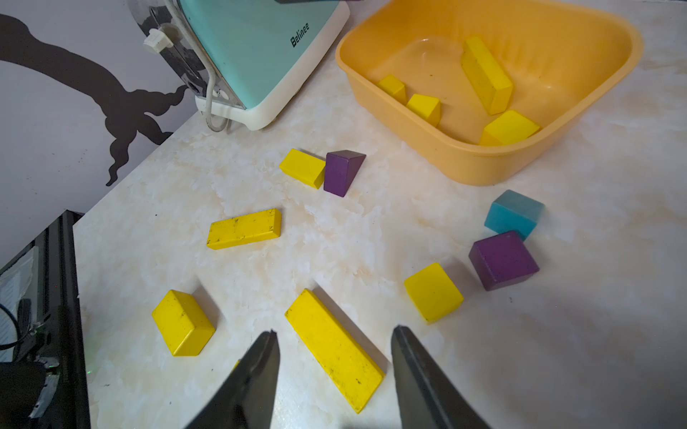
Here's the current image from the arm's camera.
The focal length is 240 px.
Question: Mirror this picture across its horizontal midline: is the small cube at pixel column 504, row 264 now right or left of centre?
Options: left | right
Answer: right

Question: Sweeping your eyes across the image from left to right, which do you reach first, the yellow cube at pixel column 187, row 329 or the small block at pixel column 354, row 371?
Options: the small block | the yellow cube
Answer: the yellow cube

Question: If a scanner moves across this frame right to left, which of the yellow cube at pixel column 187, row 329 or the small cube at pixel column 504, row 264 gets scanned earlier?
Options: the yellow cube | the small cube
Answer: the small cube

